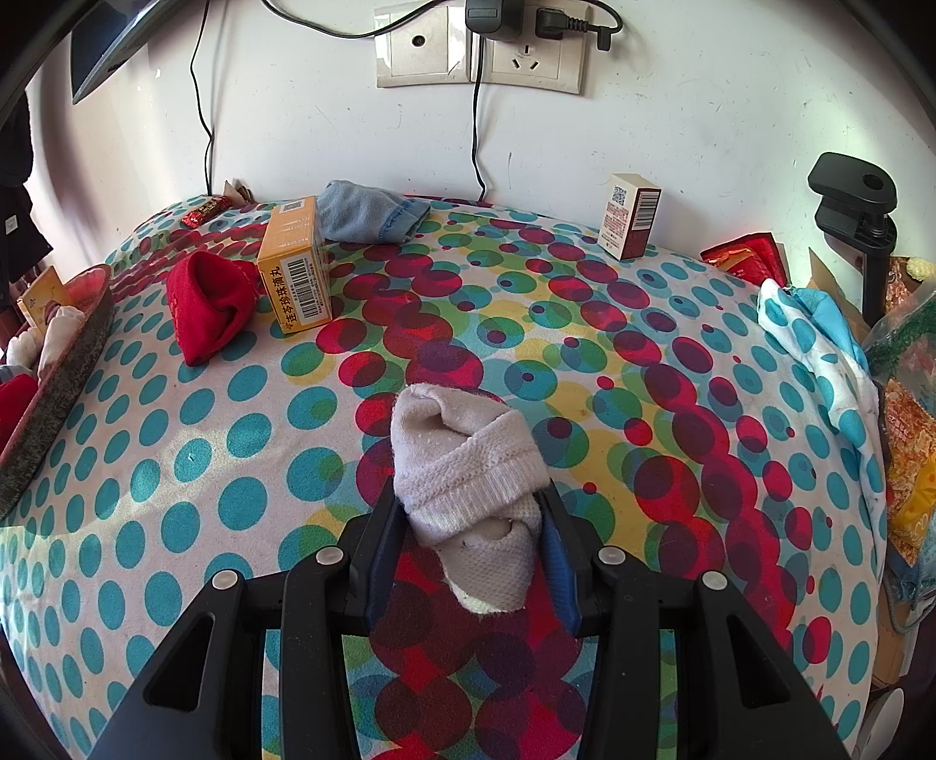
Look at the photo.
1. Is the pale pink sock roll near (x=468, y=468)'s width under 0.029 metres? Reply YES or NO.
NO
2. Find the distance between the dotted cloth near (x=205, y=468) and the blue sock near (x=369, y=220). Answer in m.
Around 0.197 metres.
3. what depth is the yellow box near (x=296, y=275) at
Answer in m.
About 0.159 metres from the camera.
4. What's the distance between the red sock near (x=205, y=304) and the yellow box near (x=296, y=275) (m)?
I get 0.051 metres.
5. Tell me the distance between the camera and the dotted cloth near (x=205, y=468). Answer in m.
0.130 metres.
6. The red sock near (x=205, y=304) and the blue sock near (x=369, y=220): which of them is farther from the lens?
The blue sock lies farther out.
